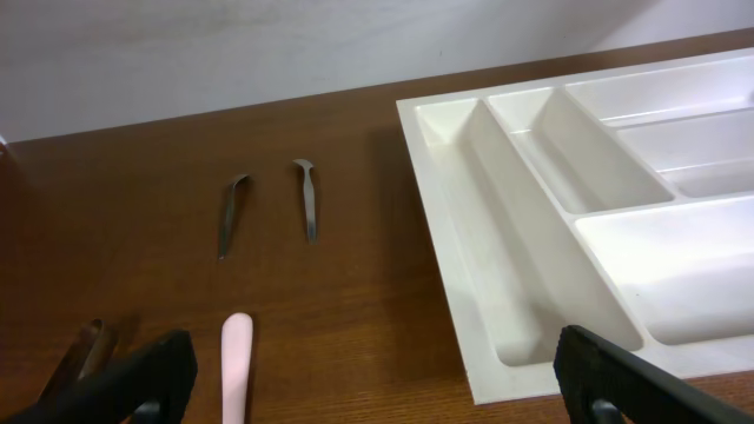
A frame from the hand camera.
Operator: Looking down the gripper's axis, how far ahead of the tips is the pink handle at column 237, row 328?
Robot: 13.8 cm.
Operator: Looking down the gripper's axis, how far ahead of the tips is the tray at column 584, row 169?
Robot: 26.8 cm.
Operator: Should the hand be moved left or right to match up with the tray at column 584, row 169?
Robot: Right.
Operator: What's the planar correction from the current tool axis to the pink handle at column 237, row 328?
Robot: 10.1 cm left, then 12.2 cm down.
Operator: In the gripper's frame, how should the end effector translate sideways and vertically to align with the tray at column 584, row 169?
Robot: 19.3 cm right, then 4.8 cm down.
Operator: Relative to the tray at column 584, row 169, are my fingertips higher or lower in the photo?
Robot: Lower.
